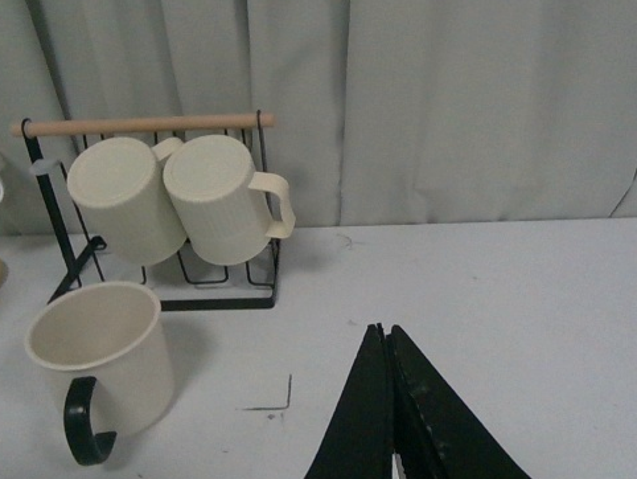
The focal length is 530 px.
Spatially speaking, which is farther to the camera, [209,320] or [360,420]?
[209,320]

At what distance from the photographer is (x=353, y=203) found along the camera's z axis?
0.622m

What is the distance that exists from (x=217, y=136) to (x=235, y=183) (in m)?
0.054

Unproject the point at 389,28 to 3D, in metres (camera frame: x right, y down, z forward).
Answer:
(0.067, -0.199, 0.488)

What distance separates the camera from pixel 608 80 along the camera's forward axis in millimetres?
525

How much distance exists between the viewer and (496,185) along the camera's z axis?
61.2cm

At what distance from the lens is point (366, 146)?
0.567m

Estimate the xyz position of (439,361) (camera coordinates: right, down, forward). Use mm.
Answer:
(105, 106, 463)

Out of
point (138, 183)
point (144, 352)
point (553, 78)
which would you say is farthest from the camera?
point (553, 78)

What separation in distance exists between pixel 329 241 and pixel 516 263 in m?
0.210

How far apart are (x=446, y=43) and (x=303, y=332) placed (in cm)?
31.1

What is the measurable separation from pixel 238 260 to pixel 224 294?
0.229 ft

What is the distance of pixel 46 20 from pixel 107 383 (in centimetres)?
36.7

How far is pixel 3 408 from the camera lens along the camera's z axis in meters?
0.429

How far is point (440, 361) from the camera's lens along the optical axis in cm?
46.3

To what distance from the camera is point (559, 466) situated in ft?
1.233

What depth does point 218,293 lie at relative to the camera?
54.7 cm

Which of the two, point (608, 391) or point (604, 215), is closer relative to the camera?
point (608, 391)

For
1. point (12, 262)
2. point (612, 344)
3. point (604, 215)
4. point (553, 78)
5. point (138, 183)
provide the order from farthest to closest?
1. point (604, 215)
2. point (12, 262)
3. point (553, 78)
4. point (612, 344)
5. point (138, 183)

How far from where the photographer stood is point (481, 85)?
0.531 m

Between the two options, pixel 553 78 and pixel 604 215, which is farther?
pixel 604 215

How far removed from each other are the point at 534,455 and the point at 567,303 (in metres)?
0.189

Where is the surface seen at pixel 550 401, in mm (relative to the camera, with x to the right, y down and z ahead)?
(186, 130, 424)
